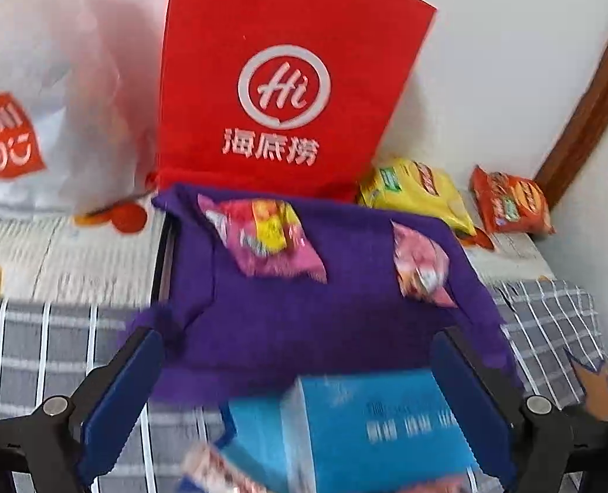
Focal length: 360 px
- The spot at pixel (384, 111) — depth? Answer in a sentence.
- The spot at pixel (384, 111) has a depth from the camera of 13.1 in.
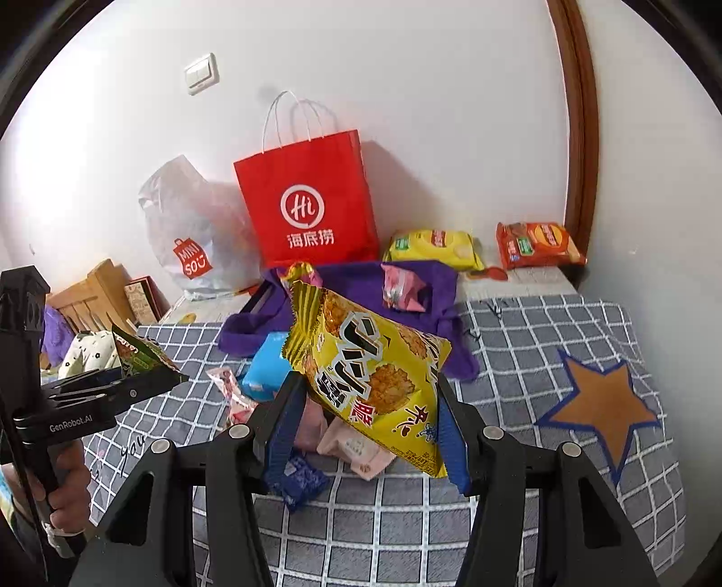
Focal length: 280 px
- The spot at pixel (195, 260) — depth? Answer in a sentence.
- The spot at pixel (195, 260) has a depth from the camera of 20.0 in.
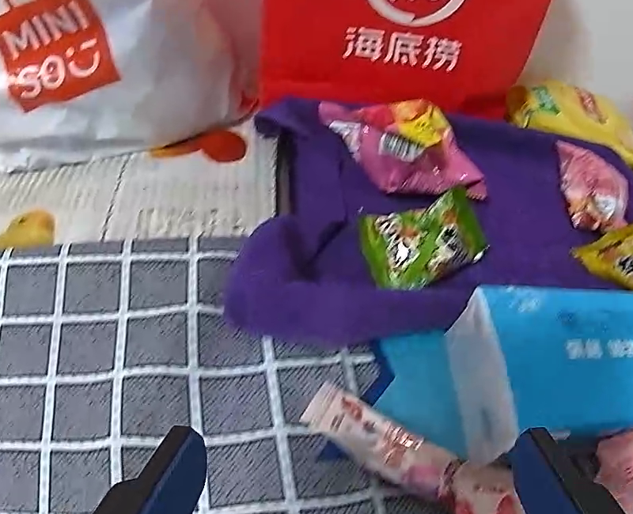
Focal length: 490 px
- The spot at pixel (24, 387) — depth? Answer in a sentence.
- The spot at pixel (24, 387) has a depth from the camera of 9.0 in.
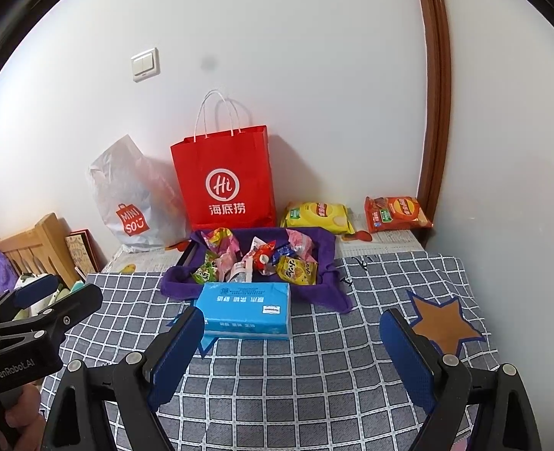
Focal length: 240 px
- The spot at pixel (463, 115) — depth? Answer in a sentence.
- The spot at pixel (463, 115) has a depth from the camera of 16.1 in.
